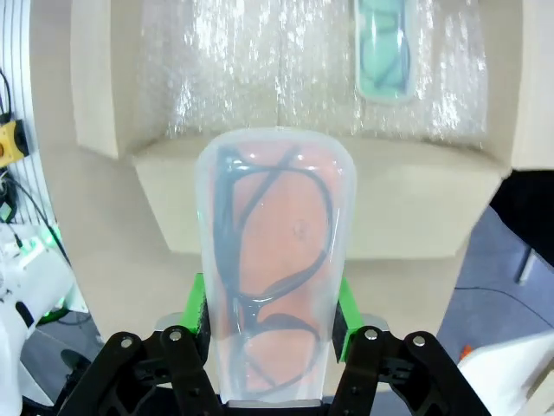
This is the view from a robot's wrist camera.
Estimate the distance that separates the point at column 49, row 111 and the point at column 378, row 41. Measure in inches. 16.1in or so.
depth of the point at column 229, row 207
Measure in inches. 4.3in, roughly.
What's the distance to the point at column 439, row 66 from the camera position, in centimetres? Its depth is about 27.9cm.
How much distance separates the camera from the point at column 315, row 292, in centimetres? 11.8cm, roughly.
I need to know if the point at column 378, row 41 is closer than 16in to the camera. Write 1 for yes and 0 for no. 1
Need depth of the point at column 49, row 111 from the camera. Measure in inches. 12.7in from the camera.
